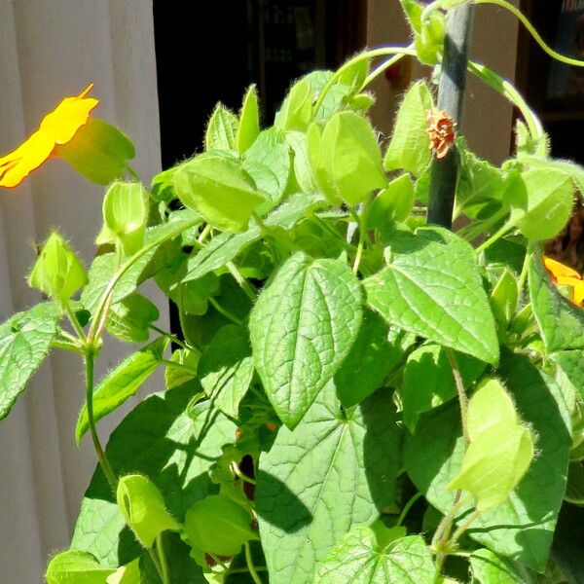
**Question:** Grasp planning: width of the dark metal stake?
**Answer:** 10mm

**Question:** teleop here, will the green leaf at (536, 486) fit between the pads at 30mm open?
Options: No | Yes
**Answer:** No

**Question:** Taking depth into account, what's the distance between the green stem at (91, 422) and the dark metal stake at (454, 110)?
Options: 209mm | 100mm
**Answer:** 209mm

**Question:** What's the distance from my viewpoint to the green stem at (91, 422)?
Options: 772mm | 501mm
**Answer:** 501mm

